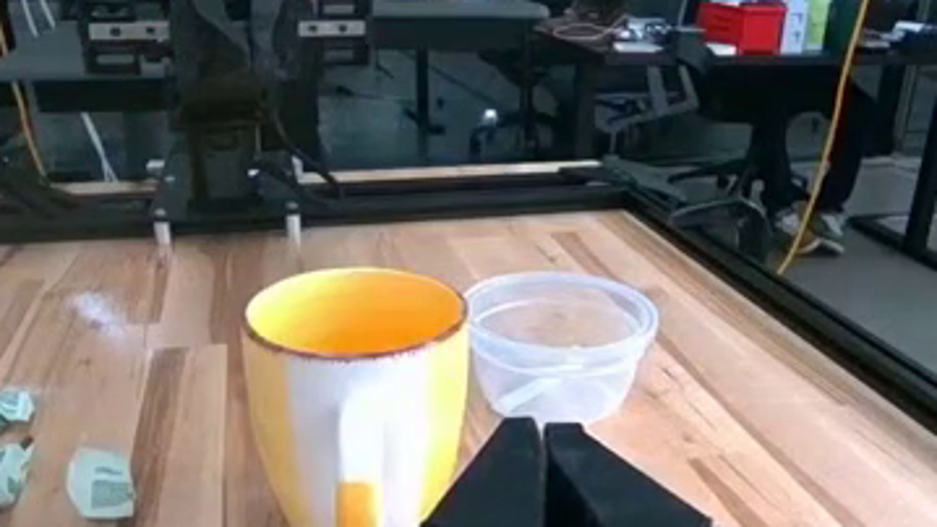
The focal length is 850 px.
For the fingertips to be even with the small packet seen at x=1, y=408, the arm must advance 296 mm.
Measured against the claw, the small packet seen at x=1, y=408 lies left.
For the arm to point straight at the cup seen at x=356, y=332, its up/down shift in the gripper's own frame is 76 mm down.
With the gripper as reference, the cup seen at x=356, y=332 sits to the left.
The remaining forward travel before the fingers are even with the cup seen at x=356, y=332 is 226 mm.
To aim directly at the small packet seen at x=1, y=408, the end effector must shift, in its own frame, down.
